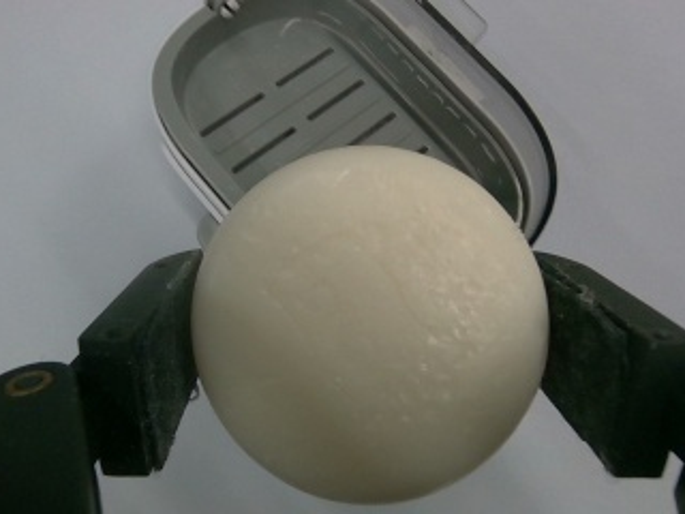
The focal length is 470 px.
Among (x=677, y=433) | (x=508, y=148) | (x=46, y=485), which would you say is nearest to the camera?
(x=46, y=485)

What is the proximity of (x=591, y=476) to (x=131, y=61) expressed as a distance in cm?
24.7

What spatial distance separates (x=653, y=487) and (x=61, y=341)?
0.231 meters

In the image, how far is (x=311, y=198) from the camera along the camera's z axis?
78 mm

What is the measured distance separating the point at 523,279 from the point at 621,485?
136mm

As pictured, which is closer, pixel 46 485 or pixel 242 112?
pixel 46 485

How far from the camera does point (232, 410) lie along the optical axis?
0.080 m

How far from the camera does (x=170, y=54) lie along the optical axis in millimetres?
182

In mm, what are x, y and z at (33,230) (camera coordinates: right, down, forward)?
(-131, -11, 190)

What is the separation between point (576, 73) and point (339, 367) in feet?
0.568

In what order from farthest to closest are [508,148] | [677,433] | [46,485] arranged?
[508,148], [677,433], [46,485]

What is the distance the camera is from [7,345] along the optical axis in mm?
185

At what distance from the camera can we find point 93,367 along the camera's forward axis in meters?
0.064

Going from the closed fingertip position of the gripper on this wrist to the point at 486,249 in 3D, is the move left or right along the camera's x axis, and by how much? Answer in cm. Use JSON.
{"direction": "right", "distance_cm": 2.0}

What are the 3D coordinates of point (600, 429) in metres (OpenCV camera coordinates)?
(0.041, 0.027, 0.075)

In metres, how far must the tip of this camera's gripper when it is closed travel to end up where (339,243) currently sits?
0.038

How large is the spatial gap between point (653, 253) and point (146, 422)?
18.5cm

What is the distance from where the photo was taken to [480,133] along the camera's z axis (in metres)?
0.179

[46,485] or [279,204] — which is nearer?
[46,485]

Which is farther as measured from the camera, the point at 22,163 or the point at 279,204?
the point at 22,163

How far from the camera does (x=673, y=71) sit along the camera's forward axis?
0.187m

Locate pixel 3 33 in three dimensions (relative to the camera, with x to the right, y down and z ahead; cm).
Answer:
(-15.3, -10.1, 20.2)

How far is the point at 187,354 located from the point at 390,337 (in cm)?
3.8

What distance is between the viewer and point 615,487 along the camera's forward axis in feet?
0.557

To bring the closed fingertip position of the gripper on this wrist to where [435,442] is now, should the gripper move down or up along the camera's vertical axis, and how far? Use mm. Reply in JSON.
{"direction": "down", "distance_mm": 23}

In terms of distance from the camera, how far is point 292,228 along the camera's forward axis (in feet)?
0.254

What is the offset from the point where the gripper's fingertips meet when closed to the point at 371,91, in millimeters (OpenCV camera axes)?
(7, -72, 71)
